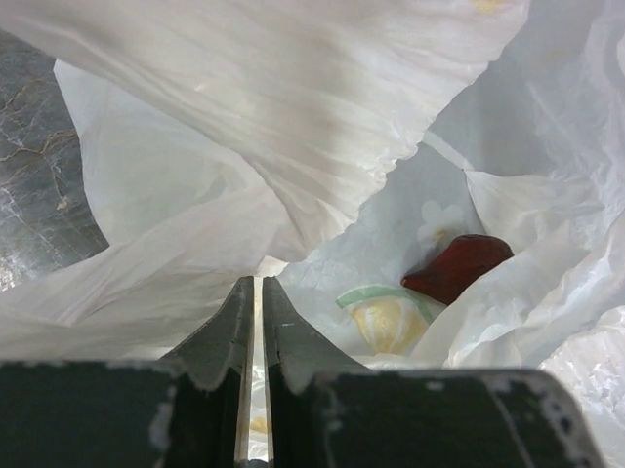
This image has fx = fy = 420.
1. To open up the sideways distance to the dark red fruit at (477, 253), should the arm shift left or right as seen by the wrist camera?
Left
2. To bring the dark red fruit at (477, 253) to the middle of the view, should the image content be dragged right or left?
Left
